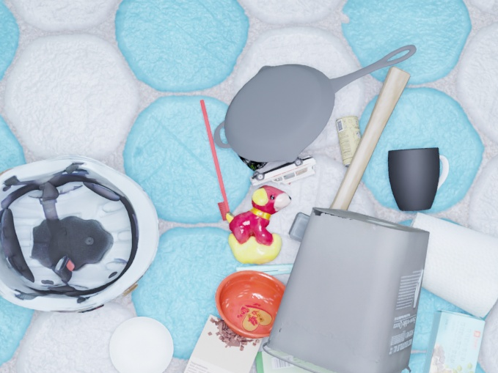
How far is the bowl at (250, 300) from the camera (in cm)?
109.3
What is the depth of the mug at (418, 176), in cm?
112.3
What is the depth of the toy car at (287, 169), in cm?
113.2
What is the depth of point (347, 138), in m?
1.118
